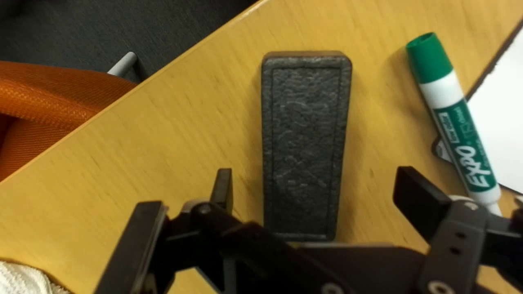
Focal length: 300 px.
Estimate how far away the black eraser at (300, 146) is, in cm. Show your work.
Actual size ≈ 5.1 cm
Opposite edges: (262, 146), (343, 146)
Apparent size = 343 - 262 = 81 px
Depth = focal length · actual size / apparent size = 300 · 5.1 / 81 = 18.9 cm
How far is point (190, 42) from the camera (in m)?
0.941
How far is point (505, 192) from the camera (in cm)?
20.8
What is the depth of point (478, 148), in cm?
17.6
